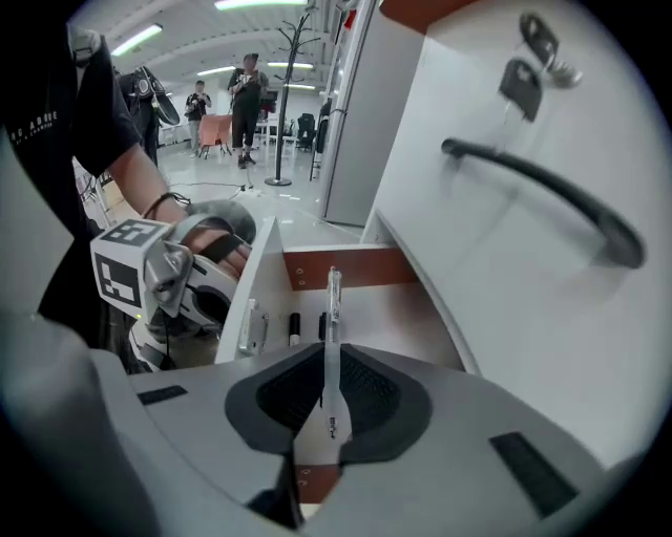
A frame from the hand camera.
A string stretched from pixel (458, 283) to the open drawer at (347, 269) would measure 18 cm.
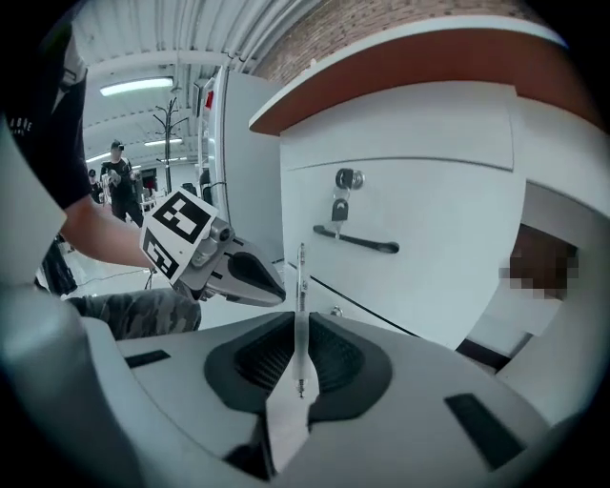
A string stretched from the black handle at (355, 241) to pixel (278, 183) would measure 109 cm.
